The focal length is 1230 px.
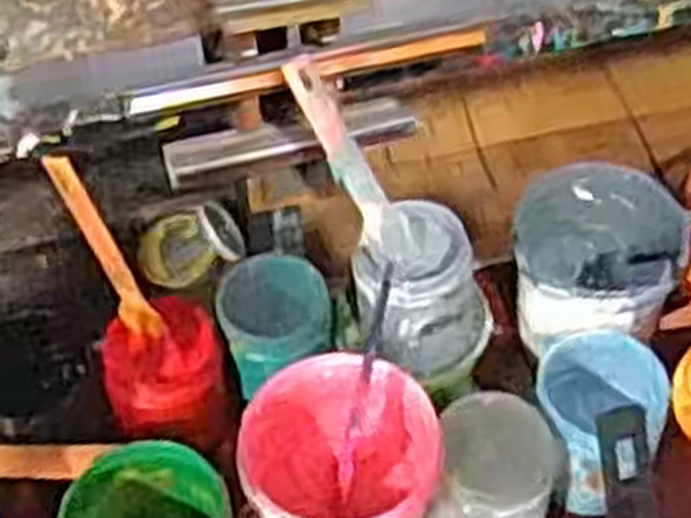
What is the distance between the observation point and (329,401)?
83.9cm

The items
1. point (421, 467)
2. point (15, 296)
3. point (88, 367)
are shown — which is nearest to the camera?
point (421, 467)

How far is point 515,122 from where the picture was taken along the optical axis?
1.866 m

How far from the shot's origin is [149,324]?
88.6 centimetres

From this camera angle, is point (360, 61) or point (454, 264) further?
point (360, 61)

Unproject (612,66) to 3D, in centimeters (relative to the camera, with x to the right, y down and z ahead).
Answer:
(43.1, -30.9, 194.8)

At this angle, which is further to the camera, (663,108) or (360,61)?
(663,108)

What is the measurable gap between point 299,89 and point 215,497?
271 mm

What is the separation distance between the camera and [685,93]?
6.264 feet

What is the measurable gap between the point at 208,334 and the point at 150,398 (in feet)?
0.204

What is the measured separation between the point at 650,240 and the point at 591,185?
61mm

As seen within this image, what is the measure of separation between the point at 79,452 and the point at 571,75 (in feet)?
4.187

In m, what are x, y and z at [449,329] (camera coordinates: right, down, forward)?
(0.074, 0.049, 0.880)

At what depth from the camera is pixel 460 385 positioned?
3.055 feet

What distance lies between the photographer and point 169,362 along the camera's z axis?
2.902ft

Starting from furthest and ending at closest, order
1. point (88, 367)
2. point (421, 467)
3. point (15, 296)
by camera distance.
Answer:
point (15, 296) > point (88, 367) > point (421, 467)

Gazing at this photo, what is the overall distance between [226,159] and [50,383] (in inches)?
8.87

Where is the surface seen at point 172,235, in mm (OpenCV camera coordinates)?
(-249, -36, 1795)

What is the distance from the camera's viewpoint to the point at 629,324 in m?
0.896

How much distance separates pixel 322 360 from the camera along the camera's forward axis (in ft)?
2.760

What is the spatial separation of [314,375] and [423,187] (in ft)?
3.487

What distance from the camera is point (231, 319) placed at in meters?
0.900

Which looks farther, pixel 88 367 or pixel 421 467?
pixel 88 367
